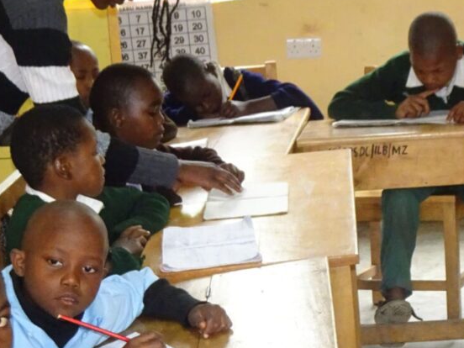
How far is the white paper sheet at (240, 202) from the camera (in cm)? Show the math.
Endpoints: (204, 204), (288, 198)
Physical span: about 22.1 cm
Span in pixels = sqrt((288 - 204)^2 + (204 - 198)^2) = 84 px
Focal length: about 1180 px
Depth = focal length * physical span / span in pixels = 1180 * 22.1 / 84 = 310.5 cm
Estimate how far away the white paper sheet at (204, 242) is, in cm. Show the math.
Endpoints: (161, 250), (257, 240)
Physical span: about 22.1 cm
Span in pixels = sqrt((257 - 161)^2 + (250 - 240)^2) = 97 px
Depth = focal length * physical span / span in pixels = 1180 * 22.1 / 97 = 268.8 cm
